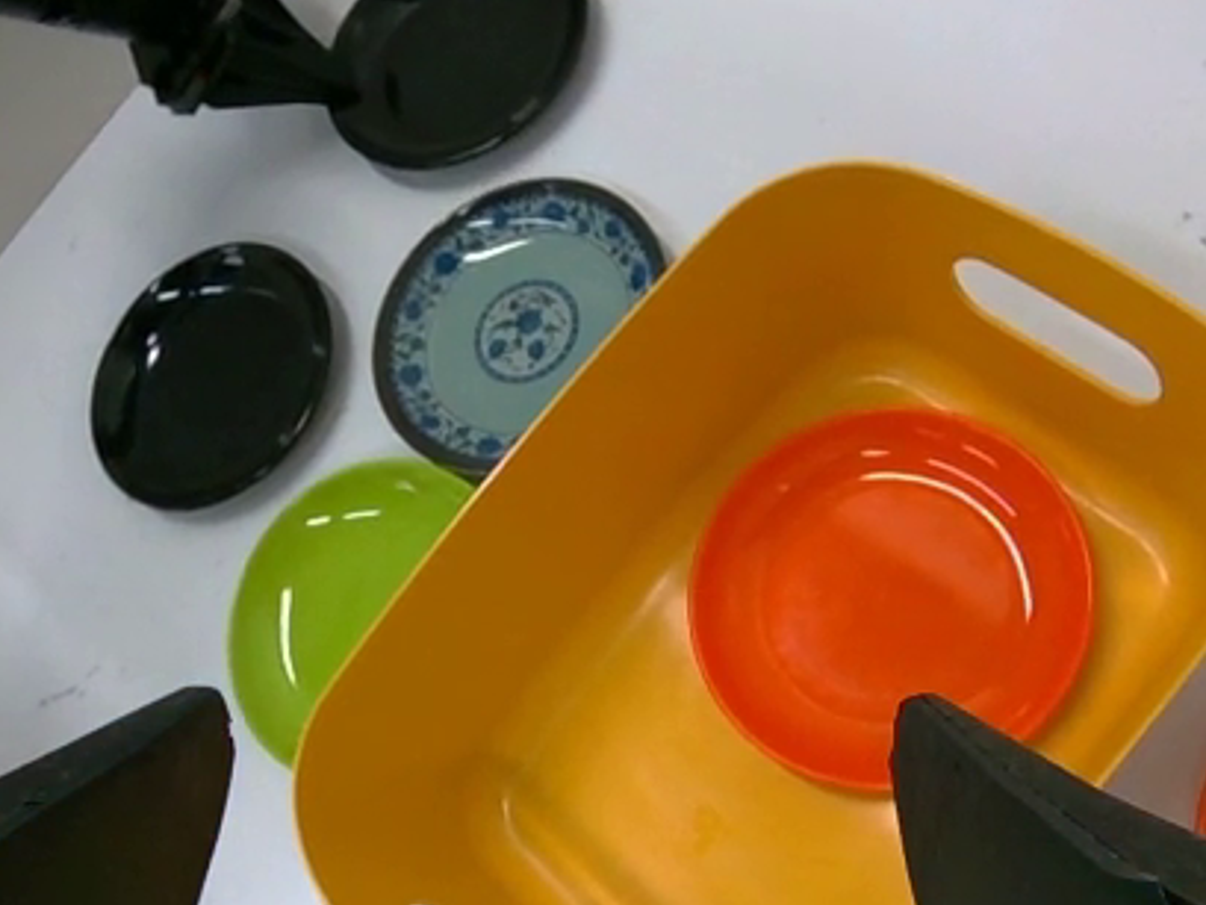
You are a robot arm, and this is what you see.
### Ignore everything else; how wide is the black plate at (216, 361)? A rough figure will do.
About 15 cm

